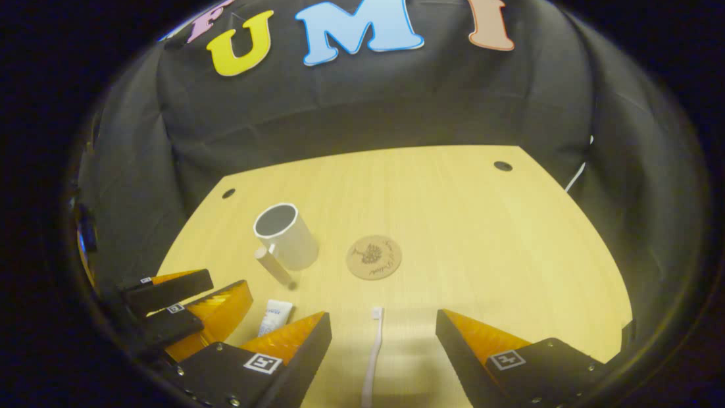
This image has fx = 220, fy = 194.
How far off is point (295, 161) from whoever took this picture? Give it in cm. About 72.8 cm from the camera.
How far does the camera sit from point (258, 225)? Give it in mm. It's roughly 308 mm from the lens.
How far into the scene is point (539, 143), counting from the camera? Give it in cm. I'd say 51.0 cm.
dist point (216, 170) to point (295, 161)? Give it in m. Best guess: 0.454 m.
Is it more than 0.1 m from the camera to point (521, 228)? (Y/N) Y.
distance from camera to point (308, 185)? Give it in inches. About 22.3 in.
